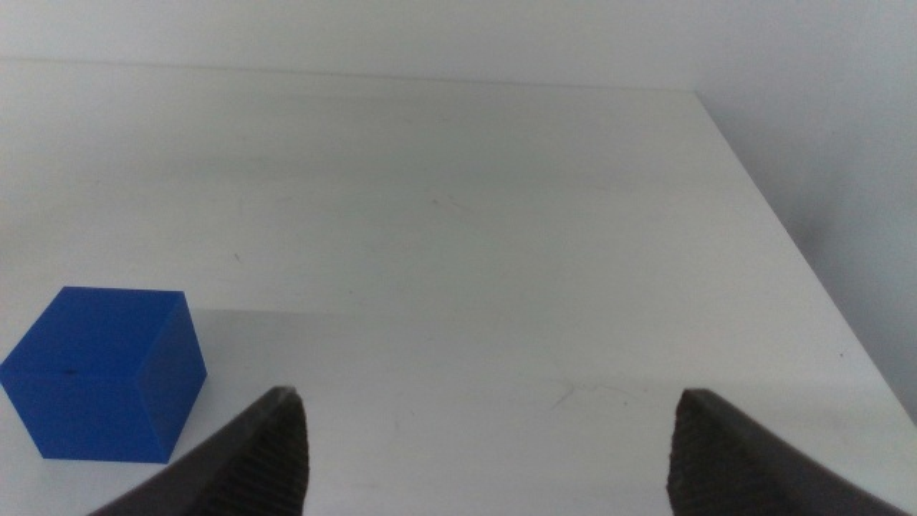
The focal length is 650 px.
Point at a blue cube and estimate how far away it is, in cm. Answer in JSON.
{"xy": [103, 373], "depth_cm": 24.0}
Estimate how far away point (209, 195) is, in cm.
43.8
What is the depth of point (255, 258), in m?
0.384
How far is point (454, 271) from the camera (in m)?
0.382
